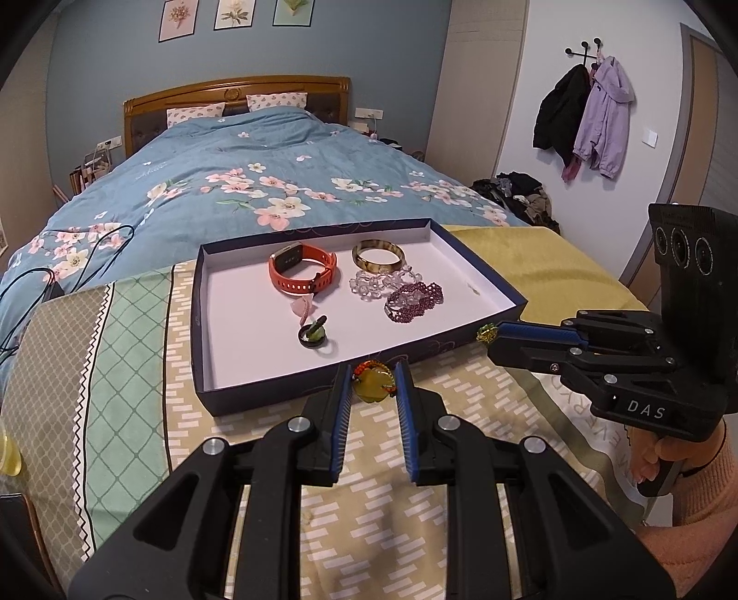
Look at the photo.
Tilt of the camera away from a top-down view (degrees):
50
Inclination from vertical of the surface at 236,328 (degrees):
90
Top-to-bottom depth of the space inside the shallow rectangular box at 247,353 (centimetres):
3
